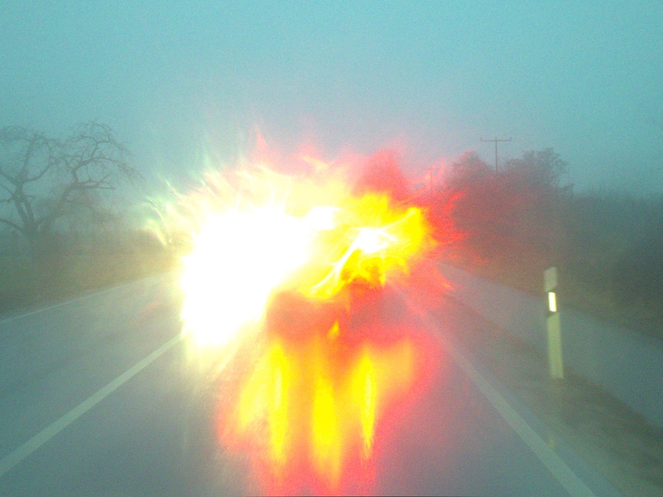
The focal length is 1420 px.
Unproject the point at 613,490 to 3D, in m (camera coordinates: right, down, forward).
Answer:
(1.66, 1.41, 8.32)

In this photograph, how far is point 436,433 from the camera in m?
10.3

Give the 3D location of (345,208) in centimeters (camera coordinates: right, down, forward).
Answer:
(20, -57, 2041)

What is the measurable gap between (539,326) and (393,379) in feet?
21.6

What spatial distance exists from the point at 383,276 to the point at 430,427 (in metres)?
9.76

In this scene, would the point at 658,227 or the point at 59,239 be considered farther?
the point at 59,239

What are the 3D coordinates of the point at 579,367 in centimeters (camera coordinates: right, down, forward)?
(242, 115, 1380)

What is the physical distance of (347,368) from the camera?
20.4m

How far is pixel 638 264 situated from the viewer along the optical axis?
2892 centimetres

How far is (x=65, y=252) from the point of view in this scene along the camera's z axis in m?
46.9

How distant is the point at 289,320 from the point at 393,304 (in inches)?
59.2

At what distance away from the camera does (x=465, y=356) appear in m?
16.4

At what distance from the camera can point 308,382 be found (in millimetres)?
20208

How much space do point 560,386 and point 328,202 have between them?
299 inches

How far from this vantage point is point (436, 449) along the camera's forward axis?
937 cm

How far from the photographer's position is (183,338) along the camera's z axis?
17612mm

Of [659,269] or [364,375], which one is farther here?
[659,269]

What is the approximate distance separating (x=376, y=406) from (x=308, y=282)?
2013mm

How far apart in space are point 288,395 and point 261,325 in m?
1.07

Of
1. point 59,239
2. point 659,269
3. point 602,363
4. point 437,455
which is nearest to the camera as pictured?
point 437,455

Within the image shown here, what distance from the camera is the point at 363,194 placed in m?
20.4

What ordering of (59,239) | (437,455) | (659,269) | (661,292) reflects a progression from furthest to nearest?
(59,239) → (659,269) → (661,292) → (437,455)

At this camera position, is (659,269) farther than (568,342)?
Yes
